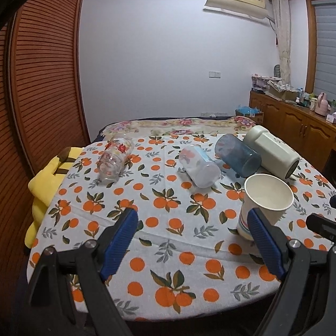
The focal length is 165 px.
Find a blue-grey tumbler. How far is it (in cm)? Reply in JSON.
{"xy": [236, 155], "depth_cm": 32.9}
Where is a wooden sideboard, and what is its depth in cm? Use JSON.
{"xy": [301, 126], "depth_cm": 137.0}
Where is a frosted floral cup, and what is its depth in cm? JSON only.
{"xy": [199, 165], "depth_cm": 30.3}
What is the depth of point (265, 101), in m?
1.882
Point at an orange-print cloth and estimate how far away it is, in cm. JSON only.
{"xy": [168, 228], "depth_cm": 23.7}
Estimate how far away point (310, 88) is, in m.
1.496
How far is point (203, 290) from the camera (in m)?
0.159
